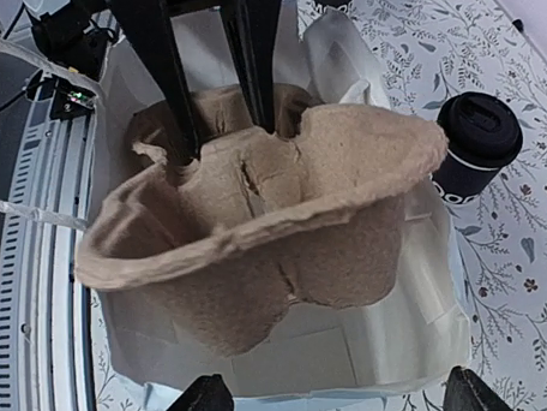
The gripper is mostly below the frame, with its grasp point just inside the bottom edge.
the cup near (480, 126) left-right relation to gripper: Right.
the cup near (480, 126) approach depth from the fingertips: 0.29 metres.
